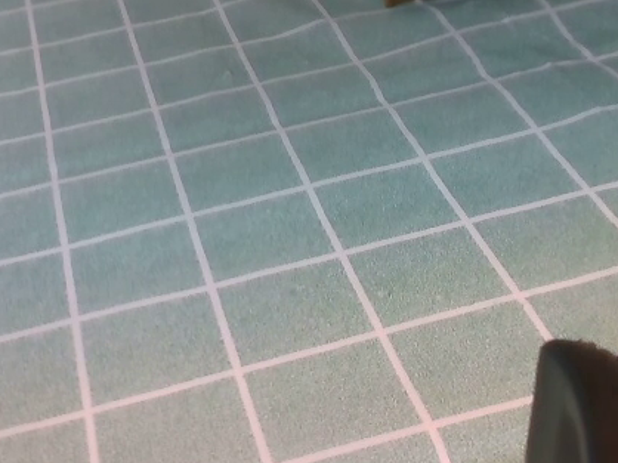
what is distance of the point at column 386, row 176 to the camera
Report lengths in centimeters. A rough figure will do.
35 centimetres
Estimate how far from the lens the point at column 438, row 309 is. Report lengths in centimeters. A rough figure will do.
30 centimetres
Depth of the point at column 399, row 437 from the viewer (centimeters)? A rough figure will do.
26 centimetres
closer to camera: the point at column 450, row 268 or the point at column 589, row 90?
The point at column 450, row 268
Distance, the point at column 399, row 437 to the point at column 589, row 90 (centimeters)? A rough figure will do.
19 centimetres
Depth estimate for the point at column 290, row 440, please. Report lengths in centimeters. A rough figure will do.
26 centimetres
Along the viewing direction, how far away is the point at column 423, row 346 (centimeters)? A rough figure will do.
29 centimetres
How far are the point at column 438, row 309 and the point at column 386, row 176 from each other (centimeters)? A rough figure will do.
7 centimetres
